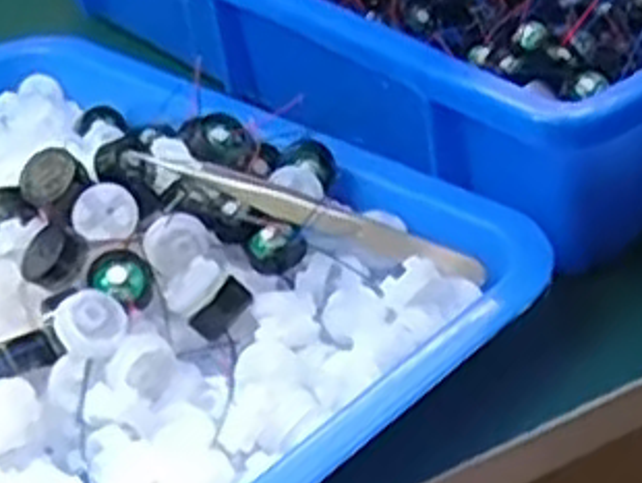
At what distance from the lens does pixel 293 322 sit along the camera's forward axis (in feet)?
1.230

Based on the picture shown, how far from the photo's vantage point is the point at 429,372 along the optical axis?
0.347m

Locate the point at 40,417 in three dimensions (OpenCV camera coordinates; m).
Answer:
(-0.083, 0.052, 0.358)

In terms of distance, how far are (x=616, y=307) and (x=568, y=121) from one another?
0.244 ft

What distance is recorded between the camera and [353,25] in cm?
42.8

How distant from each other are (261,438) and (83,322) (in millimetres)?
64

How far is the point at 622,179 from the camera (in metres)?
0.389

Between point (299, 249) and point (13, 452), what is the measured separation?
4.44 inches

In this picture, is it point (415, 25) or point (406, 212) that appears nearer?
point (406, 212)

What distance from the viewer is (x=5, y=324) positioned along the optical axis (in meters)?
0.383

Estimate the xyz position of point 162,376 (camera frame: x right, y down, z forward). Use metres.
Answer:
(-0.047, 0.040, 0.359)

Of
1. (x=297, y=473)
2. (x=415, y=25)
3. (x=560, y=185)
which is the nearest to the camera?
(x=297, y=473)

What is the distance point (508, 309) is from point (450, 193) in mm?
67

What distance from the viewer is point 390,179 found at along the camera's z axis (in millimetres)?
423

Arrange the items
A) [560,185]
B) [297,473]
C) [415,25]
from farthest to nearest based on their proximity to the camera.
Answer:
[415,25], [560,185], [297,473]

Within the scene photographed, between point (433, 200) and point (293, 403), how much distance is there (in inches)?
3.89

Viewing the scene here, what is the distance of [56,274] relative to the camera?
0.383 m

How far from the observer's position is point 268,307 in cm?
38.0

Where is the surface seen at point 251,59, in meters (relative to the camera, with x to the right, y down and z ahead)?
(-0.030, -0.081, 0.516)

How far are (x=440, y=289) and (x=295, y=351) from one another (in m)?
0.053

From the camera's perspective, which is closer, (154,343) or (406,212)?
(154,343)

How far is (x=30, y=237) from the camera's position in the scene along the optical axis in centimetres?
39.7

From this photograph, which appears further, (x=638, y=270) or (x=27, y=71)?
(x=27, y=71)
